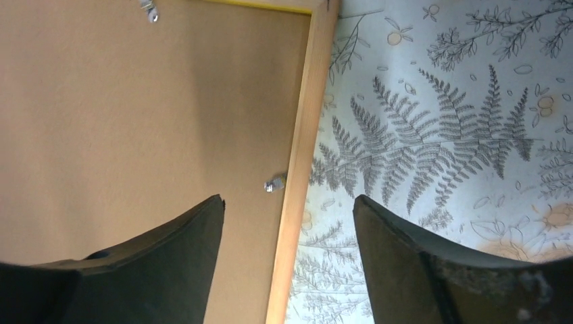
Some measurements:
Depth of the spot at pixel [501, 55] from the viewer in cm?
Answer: It's 18.1 cm away.
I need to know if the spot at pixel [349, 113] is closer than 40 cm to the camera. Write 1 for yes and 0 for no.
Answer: 1
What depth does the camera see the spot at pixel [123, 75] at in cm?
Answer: Estimated at 20.9 cm.
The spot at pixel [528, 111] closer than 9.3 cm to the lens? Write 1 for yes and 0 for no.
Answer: 0
